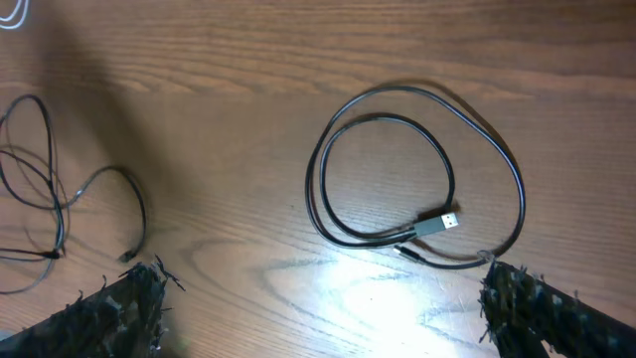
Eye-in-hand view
The camera is separated from the spot at (x=326, y=33) by 34.5 cm.
The camera is separated from the spot at (x=297, y=160) by 36.6 cm.
The camera is separated from the spot at (x=36, y=130) by 53.0 cm.
